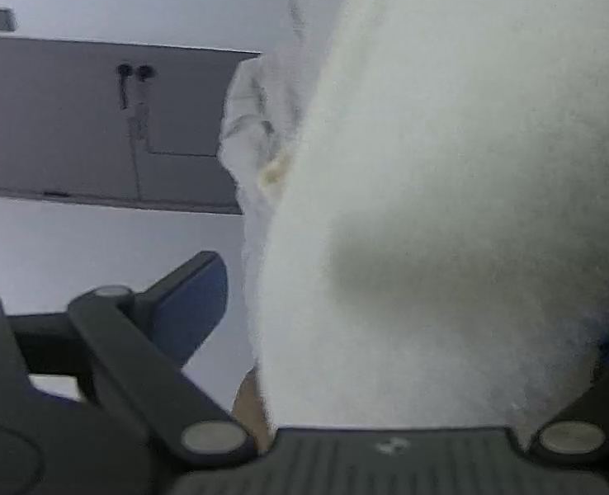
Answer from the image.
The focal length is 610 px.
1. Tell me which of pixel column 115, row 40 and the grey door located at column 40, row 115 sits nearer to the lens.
pixel column 115, row 40
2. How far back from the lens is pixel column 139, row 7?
approximately 5ft
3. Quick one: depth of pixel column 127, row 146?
approximately 7ft
